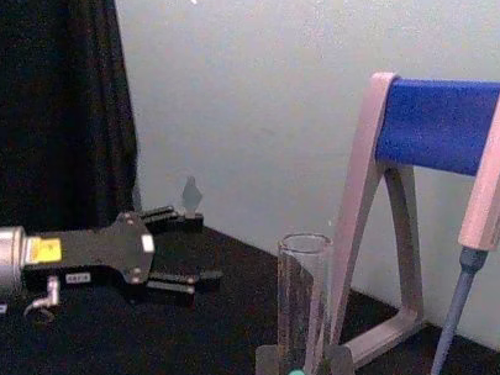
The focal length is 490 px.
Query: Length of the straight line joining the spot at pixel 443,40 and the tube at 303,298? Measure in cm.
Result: 41.5 cm
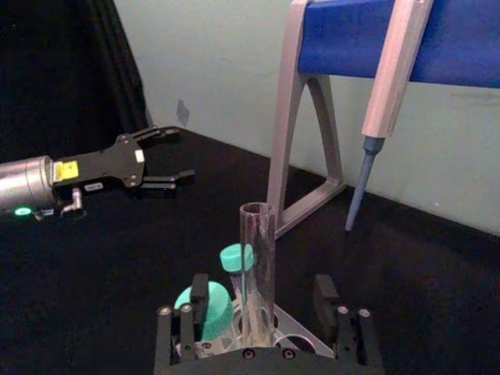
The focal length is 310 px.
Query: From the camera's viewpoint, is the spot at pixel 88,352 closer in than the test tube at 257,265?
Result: no
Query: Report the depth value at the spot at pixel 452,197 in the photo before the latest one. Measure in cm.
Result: 48.8 cm
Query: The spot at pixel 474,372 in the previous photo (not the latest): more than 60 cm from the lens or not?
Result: no
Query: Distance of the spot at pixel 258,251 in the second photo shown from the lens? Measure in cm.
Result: 13.9 cm
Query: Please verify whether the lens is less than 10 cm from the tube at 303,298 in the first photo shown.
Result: no
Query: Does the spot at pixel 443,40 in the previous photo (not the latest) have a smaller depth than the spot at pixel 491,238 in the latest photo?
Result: no
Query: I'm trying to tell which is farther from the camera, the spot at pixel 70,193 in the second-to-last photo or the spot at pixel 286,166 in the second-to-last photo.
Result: the spot at pixel 70,193 in the second-to-last photo
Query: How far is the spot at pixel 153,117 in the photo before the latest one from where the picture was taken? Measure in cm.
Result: 95.4 cm
